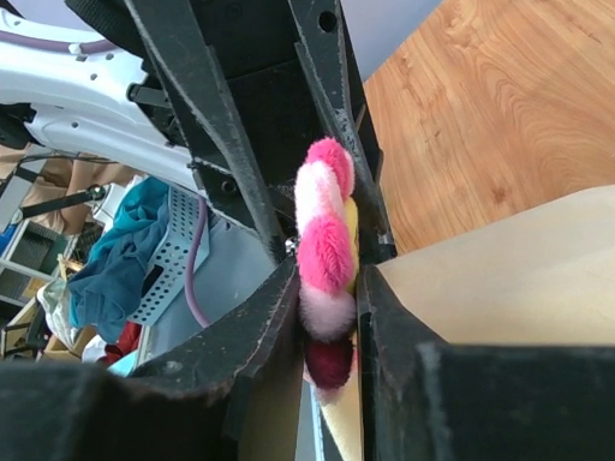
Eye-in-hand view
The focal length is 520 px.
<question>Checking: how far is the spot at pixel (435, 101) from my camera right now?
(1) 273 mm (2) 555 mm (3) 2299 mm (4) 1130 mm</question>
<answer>2</answer>
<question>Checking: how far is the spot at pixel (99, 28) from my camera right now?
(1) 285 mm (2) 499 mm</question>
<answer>1</answer>
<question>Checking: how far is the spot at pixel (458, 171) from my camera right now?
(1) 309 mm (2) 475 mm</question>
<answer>2</answer>
